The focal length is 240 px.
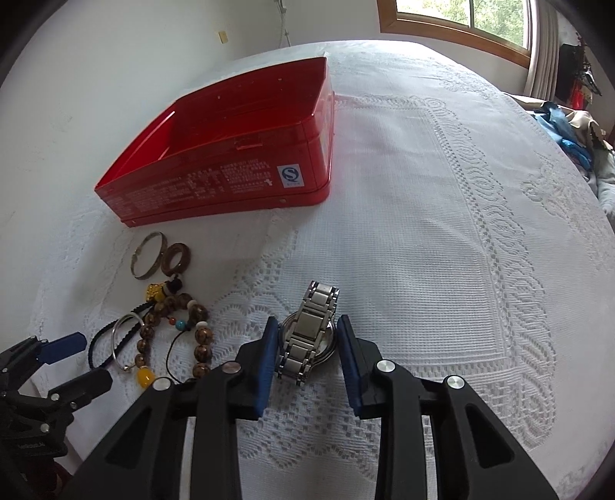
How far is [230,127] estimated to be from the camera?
0.291 metres

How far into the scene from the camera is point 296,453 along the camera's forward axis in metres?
0.091

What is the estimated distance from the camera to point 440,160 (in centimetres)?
17.6

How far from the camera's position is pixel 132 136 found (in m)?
0.490

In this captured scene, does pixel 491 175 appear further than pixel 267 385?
Yes

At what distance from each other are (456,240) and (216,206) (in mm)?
185

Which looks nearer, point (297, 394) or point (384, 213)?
point (297, 394)

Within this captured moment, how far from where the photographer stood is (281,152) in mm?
136

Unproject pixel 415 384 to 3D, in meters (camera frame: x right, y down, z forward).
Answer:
(0.035, 0.040, 0.064)

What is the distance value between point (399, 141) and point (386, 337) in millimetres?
184

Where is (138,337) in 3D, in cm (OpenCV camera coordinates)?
(-13.3, 5.9, 14.5)

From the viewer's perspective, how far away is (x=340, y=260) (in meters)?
0.146

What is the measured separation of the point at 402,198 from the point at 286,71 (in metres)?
0.258

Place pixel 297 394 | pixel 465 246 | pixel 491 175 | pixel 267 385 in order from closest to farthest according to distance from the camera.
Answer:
pixel 267 385 → pixel 297 394 → pixel 465 246 → pixel 491 175

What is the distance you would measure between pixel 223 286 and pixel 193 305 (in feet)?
0.082

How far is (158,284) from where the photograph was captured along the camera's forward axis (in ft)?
0.542

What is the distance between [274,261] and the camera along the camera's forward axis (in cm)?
15.5

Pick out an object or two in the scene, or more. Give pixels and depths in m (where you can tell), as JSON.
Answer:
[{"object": "bracelets", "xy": [168, 331]}, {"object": "watch", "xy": [308, 335], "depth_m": 0.109}, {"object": "box", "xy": [230, 154], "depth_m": 0.138}]
